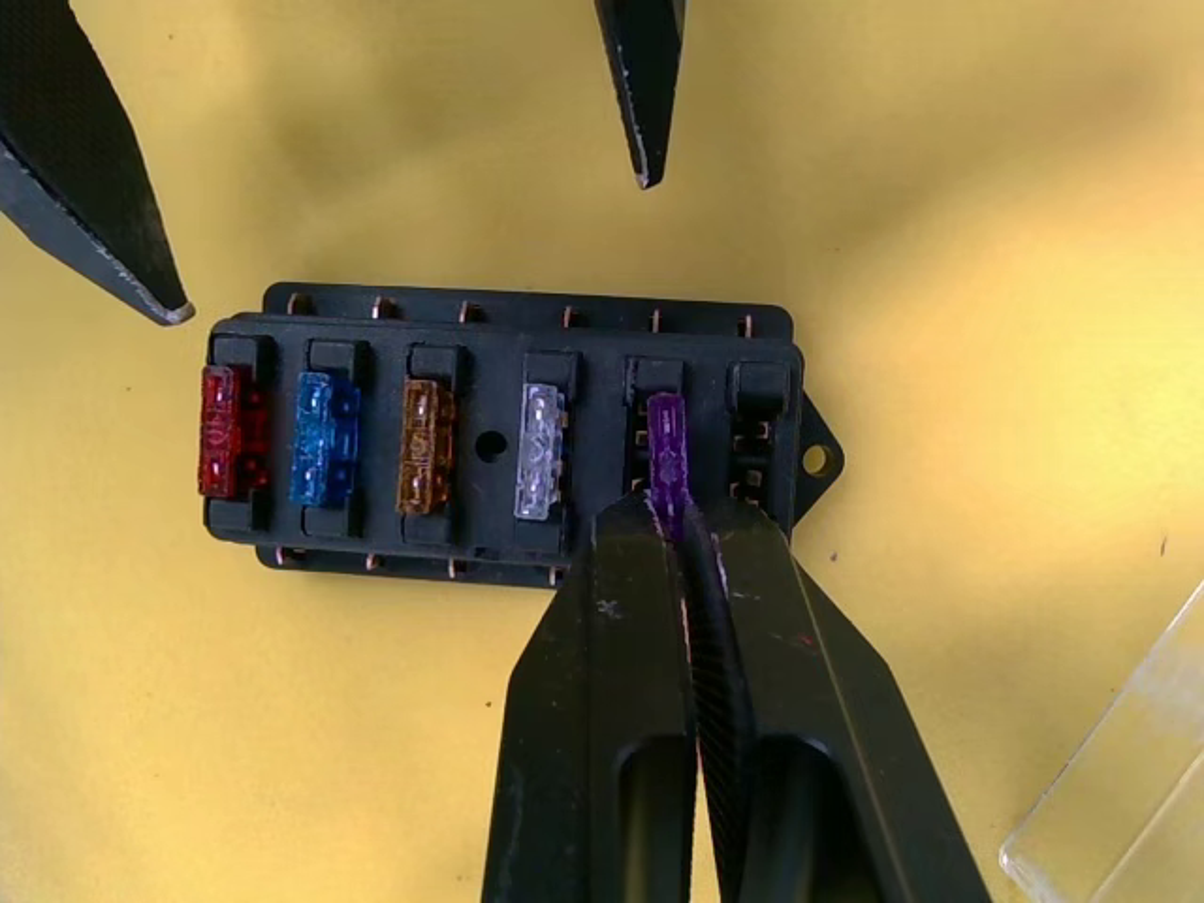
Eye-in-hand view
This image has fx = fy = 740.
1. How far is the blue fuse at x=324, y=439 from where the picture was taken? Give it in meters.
0.114 m
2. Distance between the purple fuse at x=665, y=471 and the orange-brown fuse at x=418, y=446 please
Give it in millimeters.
38 mm
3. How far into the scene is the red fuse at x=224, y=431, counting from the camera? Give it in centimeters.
11.5 cm
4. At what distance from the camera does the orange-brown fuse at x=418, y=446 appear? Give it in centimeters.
11.4 cm
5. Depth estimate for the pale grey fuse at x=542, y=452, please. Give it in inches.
4.4 in
